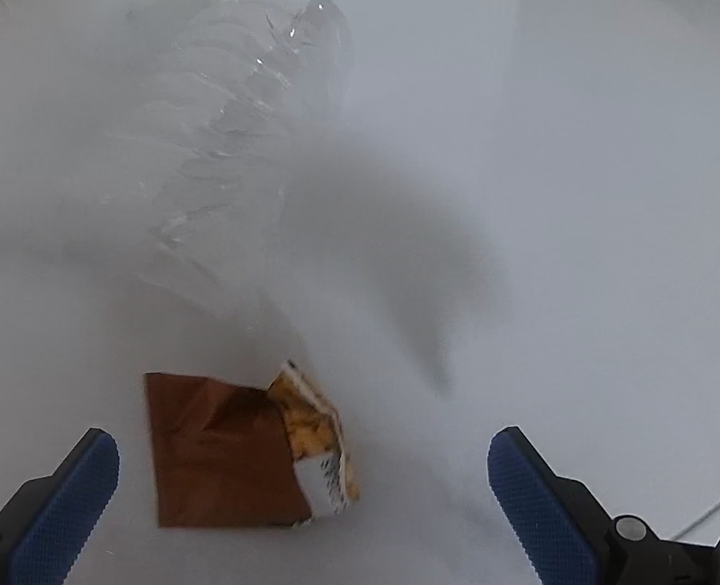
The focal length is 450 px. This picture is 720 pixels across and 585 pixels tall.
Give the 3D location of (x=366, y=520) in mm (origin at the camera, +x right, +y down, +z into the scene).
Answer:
(4, 69, 127)

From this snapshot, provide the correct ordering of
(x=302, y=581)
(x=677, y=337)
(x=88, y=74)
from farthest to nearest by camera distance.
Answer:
(x=88, y=74), (x=677, y=337), (x=302, y=581)

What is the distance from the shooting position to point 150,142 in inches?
7.50

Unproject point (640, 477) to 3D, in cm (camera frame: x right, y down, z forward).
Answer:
(10.0, 6.2, 12.6)

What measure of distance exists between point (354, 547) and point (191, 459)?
58 mm

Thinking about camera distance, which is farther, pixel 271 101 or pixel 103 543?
pixel 271 101

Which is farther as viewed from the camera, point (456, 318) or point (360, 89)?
point (360, 89)

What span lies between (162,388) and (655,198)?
21.2 centimetres

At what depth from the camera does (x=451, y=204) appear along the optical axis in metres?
0.169

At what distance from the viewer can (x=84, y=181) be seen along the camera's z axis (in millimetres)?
185

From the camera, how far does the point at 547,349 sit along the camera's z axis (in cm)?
14.6

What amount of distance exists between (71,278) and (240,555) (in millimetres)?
130

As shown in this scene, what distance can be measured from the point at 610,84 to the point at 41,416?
0.309 metres

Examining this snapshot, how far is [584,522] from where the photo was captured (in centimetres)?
7.1

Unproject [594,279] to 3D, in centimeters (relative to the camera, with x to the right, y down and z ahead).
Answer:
(8.9, -0.6, 15.5)

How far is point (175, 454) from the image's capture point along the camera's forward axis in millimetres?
128

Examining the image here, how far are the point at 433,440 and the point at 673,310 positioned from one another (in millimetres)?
110

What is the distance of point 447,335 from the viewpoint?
0.490 ft

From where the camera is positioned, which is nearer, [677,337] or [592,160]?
[677,337]

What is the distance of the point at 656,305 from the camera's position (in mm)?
150

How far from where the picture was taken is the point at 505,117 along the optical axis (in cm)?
18.7

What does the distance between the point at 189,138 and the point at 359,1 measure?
135mm

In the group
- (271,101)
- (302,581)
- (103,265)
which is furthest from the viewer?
(271,101)
